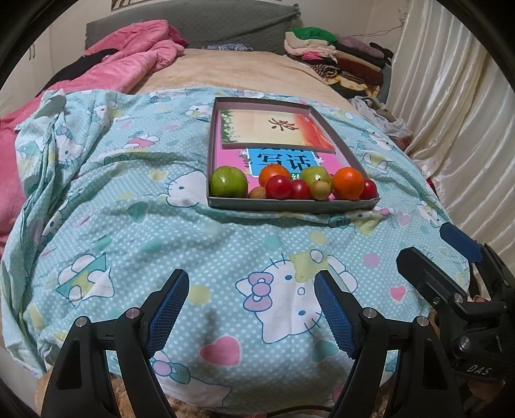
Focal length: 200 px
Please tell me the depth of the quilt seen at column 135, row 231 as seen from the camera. 189 millimetres
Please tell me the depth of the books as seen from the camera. 337 millimetres
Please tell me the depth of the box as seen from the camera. 211 millimetres
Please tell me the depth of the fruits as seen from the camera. 203 millimetres
